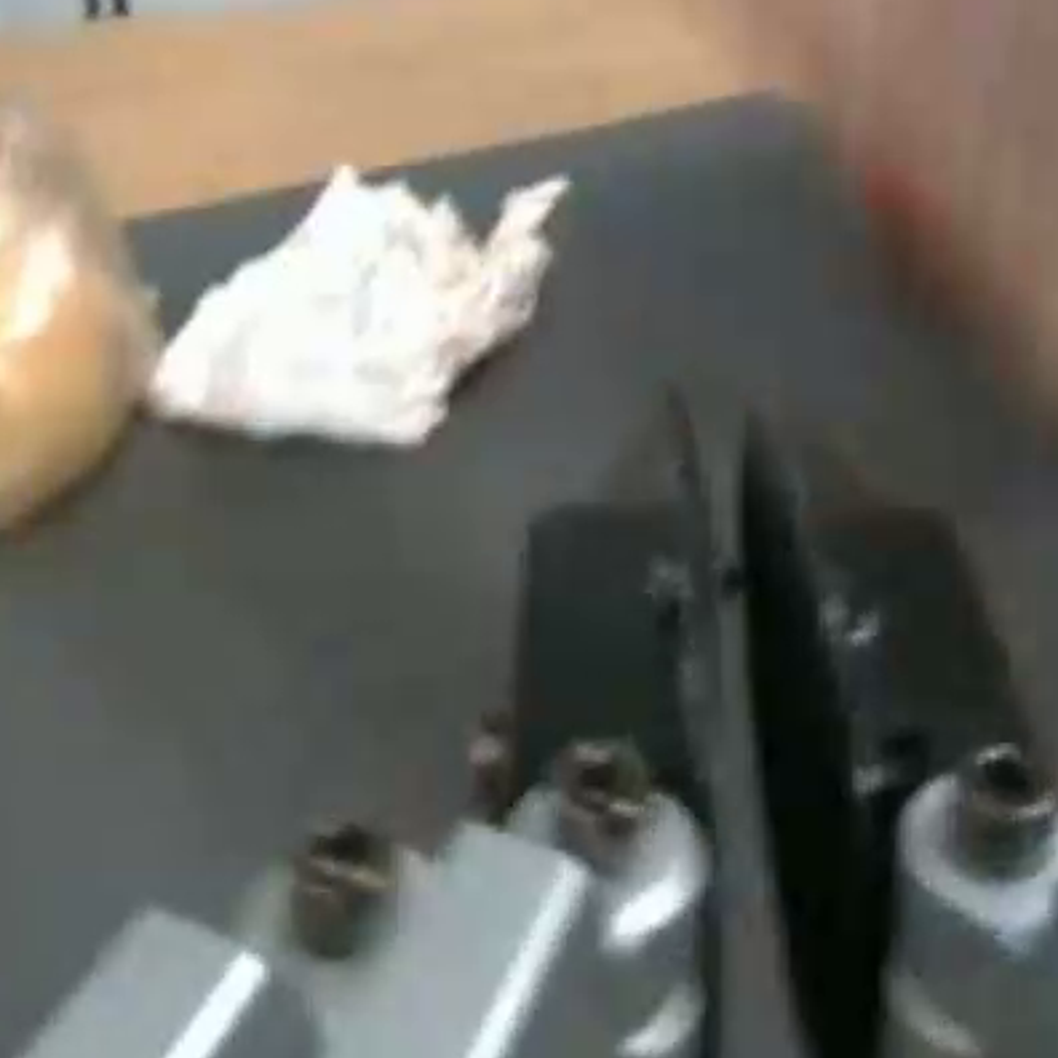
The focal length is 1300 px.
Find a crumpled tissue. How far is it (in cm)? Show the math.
Position in the image: (356, 300)
Opposite edges: (202, 296), (530, 315)
Span in pixels = √((530 - 202)² + (315 - 296)²) = 329 px
Physical span ≈ 9.4 cm
Depth = focal length · physical span / span in pixels = 1300 · 9.4 / 329 = 37.1 cm
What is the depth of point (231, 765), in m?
0.241
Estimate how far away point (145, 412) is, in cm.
33.8
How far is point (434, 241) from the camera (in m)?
0.375
